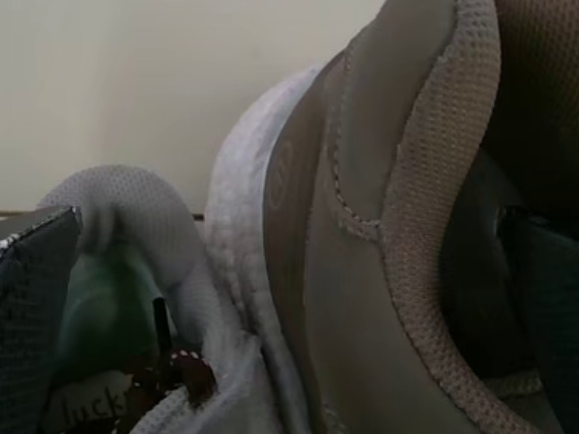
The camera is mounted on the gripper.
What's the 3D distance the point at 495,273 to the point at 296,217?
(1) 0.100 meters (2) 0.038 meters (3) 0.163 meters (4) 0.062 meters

2

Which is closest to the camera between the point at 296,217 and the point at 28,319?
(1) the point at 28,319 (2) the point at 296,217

1

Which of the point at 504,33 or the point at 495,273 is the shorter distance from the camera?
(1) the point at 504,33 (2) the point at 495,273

1

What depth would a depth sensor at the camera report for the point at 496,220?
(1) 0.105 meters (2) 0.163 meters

1

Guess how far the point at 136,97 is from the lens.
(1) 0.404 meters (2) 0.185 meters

2

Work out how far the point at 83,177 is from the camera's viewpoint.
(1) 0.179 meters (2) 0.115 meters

2

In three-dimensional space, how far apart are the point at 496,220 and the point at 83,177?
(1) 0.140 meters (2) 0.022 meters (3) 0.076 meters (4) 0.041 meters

3

